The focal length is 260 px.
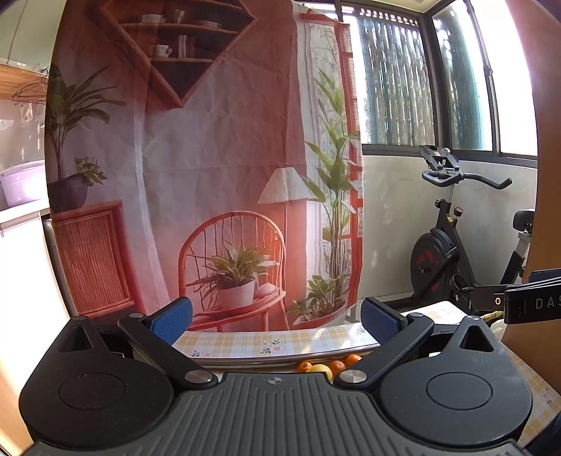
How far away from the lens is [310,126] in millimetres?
930

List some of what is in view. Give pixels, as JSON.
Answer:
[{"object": "lemon", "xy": [321, 369]}]

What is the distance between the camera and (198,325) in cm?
80.8

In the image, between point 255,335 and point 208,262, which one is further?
point 208,262

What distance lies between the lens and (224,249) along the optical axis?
0.814 m

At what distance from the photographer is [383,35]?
140.2 cm

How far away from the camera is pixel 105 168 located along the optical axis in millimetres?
550

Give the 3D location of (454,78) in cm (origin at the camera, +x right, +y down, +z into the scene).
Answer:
(131.3, -116.4, 131.3)

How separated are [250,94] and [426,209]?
4.598ft

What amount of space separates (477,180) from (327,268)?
99.2 cm

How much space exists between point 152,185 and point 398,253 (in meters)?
1.564

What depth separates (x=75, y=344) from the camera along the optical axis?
2.79 inches

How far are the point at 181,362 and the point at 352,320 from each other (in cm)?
142.3

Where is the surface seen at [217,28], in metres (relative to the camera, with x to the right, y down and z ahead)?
(-0.182, -0.668, 0.624)

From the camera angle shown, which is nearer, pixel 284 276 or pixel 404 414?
pixel 404 414

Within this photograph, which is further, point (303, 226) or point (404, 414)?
point (303, 226)

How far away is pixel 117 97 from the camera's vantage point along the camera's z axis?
20.70 inches

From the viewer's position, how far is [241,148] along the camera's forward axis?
0.777 m
